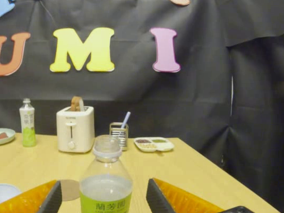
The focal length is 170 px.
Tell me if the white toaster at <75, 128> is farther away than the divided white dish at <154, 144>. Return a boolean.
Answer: false
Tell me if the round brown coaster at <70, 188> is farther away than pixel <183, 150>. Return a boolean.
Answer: false
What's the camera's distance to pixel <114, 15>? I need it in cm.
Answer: 85.0cm, roughly.
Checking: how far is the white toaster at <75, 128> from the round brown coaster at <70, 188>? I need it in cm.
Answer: My estimate is 25.2cm.
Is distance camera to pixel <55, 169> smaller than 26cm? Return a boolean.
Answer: false
